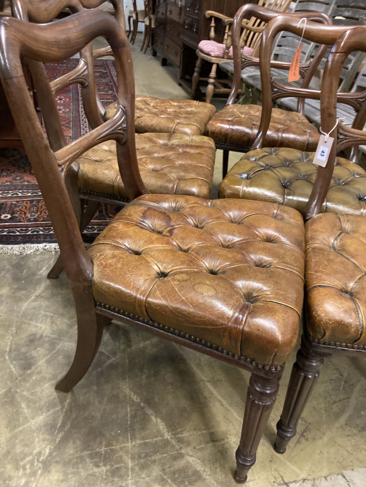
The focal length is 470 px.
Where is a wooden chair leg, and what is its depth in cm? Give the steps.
Location: (298, 393)
Endpoints: (278, 452), (310, 345)
Apparent span = √((310 - 278)² + (452 - 345)²) = 112 px
Actual span ≈ 26.0 cm
Distance = focal length · actual span / apparent span = 470 · 26.0 / 112 = 109.1 cm
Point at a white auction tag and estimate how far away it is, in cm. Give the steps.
Location: (323, 150)
Endpoints: (318, 165), (328, 135)
Apparent span = √((328 - 318)² + (165 - 135)²) = 32 px
Actual span ≈ 8.2 cm
Distance = focal length · actual span / apparent span = 470 · 8.2 / 32 = 120.4 cm
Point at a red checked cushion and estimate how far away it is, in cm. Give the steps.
Location: (220, 49)
Endpoints: (198, 46), (252, 53)
Apparent span = √((252 - 198)² + (53 - 46)²) = 54 px
Actual span ≈ 34.8 cm
Distance = focal length · actual span / apparent span = 470 · 34.8 / 54 = 302.9 cm
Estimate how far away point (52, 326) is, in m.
1.45
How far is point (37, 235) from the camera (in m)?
1.80
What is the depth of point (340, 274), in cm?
104.8
